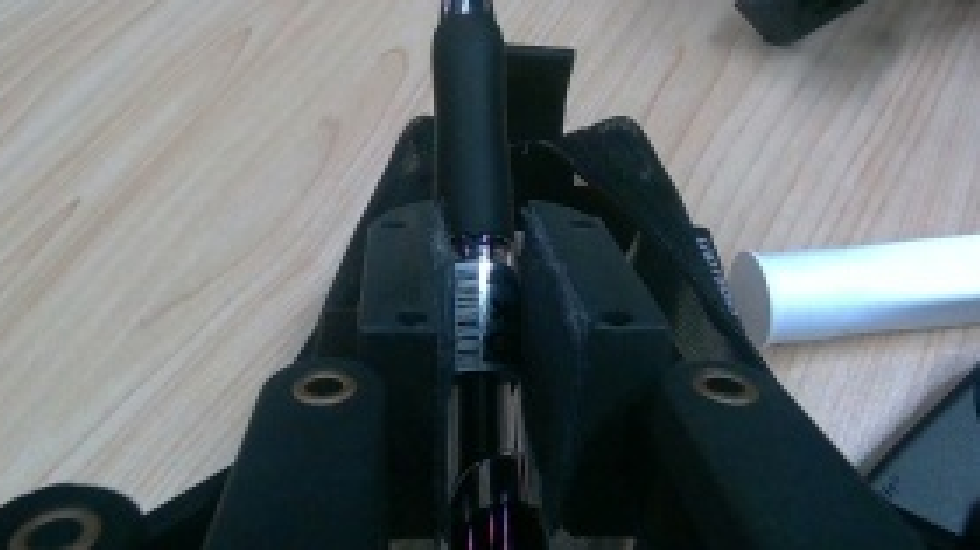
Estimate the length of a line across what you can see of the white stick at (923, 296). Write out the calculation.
True size: about 2.5 cm
Endpoints: (918, 241), (927, 331)
Size in the image = sqrt((927 - 918)^2 + (331 - 241)^2) = 90 px
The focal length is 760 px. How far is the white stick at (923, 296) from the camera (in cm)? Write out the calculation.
Depth = focal length * true size / size in the image = 760 * 2.5 / 90 = 21.1 cm
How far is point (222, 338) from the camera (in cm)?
23.1
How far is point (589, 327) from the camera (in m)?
0.078
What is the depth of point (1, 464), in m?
0.216
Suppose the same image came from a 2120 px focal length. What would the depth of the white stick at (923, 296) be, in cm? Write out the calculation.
Depth = focal length * true size / size in the image = 2120 * 2.5 / 90 = 58.9 cm
